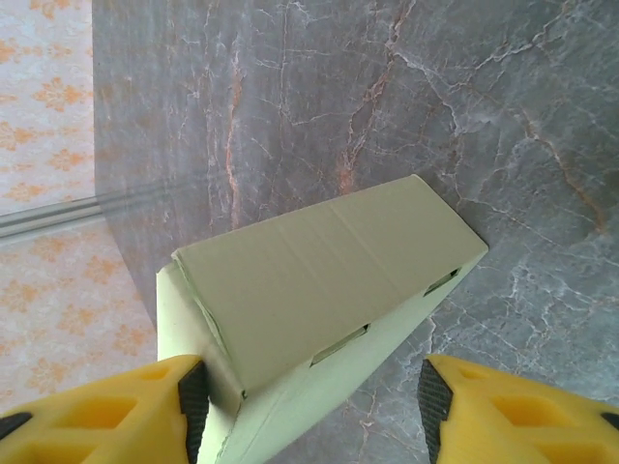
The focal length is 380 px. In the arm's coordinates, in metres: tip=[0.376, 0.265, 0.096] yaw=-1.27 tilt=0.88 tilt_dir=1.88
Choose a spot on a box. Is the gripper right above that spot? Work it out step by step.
Box: pixel (319, 280)
Going straight down, the gripper lands at: (314, 371)
Error right in the image ≈ -0.012 m
Error up in the image ≈ 0.014 m
Image right, in the arm's axes = (cos(yaw), sin(yaw)) = (cos(-1.27), sin(-1.27)) = (0.296, -0.955)
Image up, in the arm's axes = (-sin(yaw), cos(yaw)) = (0.955, 0.296)
Move = error right × image right + error up × image up = -0.012 × (0.296, -0.955) + 0.014 × (0.955, 0.296) = (0.010, 0.016) m
Target = tip + move = (0.376, 0.265) + (0.010, 0.016) = (0.386, 0.281) m
Length of the move = √(0.010² + 0.016²) = 0.019 m
Lined up (within 0.02 m)? 0.019 < 0.02, so yes
